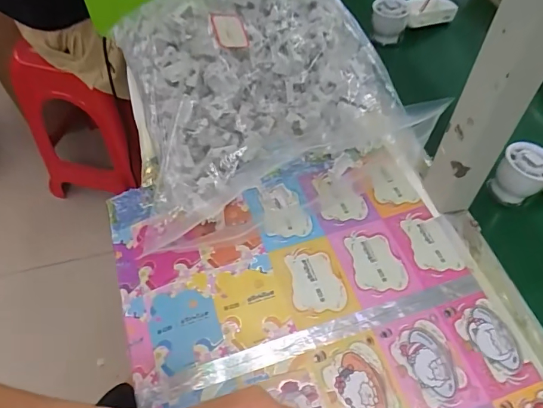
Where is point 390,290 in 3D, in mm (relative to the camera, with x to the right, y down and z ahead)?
(116, 84, 414)

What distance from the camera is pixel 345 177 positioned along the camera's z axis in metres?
0.497

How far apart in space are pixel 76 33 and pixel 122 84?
146 millimetres

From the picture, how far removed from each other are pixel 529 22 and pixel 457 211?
21.2cm

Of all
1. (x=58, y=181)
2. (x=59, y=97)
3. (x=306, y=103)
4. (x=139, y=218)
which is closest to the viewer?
(x=139, y=218)

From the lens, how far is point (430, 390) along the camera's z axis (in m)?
0.356

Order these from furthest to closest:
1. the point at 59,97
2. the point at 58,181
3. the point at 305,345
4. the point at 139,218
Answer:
the point at 58,181
the point at 59,97
the point at 139,218
the point at 305,345

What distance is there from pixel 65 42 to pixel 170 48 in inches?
28.51

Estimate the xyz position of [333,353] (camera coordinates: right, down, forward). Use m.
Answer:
(0.056, 0.134, 0.378)

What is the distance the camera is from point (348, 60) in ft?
1.808

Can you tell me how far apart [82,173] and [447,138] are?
1193 mm

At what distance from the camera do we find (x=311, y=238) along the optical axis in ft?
1.500

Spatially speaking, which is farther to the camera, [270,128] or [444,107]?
[270,128]

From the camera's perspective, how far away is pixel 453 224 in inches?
18.51

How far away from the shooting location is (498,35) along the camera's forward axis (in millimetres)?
348

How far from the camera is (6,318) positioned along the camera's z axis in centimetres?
123.1

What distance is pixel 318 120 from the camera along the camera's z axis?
0.512 m

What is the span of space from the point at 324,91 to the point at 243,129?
11.8cm

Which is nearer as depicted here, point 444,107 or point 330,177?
point 444,107

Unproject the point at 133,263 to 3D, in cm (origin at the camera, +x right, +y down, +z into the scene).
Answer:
(-14.5, 6.3, 45.4)

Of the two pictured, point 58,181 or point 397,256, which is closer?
point 397,256

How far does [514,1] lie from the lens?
0.326 metres

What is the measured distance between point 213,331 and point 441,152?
290 millimetres
